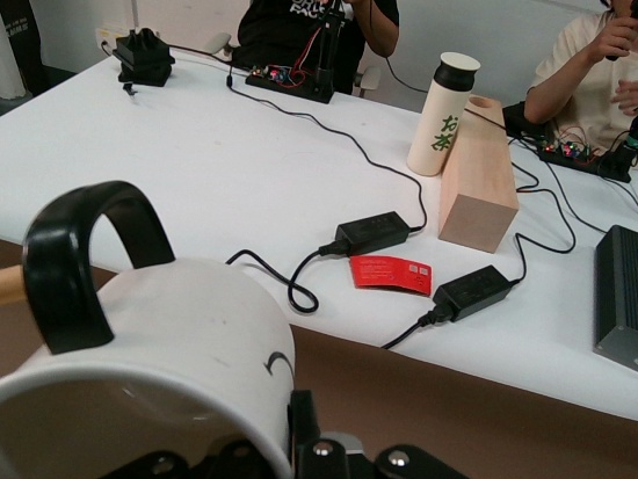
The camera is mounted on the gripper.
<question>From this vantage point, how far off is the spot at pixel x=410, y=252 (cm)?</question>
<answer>Somewhere near 69.8 cm.</answer>
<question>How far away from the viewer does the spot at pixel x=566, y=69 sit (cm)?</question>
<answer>Roughly 104.4 cm from the viewpoint.</answer>
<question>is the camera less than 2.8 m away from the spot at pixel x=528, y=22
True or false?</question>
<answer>True.</answer>
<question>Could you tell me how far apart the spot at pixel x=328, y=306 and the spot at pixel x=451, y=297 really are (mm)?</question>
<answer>Just about 165 mm.</answer>
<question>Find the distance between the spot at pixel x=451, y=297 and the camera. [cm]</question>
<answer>I'd say 59.8 cm.</answer>
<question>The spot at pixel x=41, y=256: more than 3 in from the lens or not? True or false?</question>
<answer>True.</answer>
